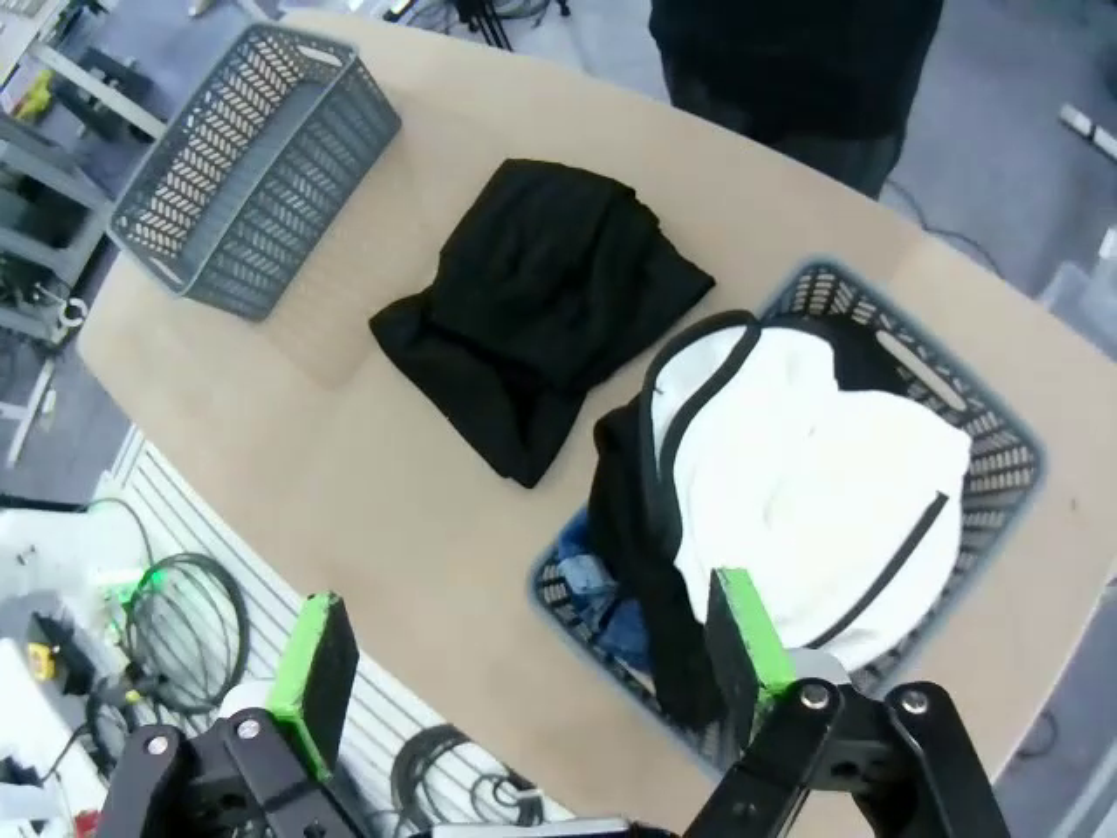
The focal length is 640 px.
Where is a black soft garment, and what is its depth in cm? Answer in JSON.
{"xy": [561, 280], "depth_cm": 50.3}
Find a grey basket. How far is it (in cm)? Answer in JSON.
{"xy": [238, 140], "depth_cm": 66.2}
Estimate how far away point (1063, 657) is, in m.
0.398
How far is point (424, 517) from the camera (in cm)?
55.6
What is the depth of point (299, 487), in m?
0.593
